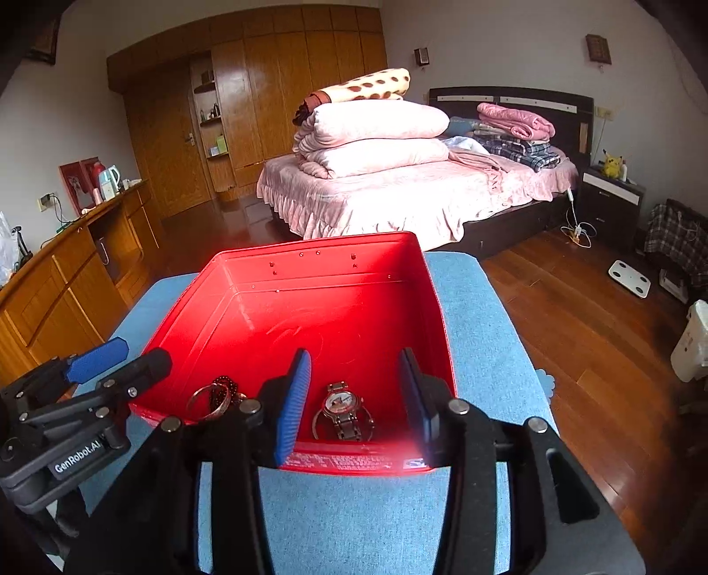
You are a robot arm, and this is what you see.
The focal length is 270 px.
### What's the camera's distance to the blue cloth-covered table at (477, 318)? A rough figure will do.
roughly 27 centimetres

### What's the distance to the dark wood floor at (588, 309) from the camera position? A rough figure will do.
roughly 88 centimetres

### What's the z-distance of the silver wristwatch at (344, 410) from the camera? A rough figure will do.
roughly 19 centimetres

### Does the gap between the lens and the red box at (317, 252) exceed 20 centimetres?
yes

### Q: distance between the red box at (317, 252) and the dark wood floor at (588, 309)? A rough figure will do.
roughly 124 centimetres

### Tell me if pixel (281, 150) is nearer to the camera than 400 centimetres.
yes

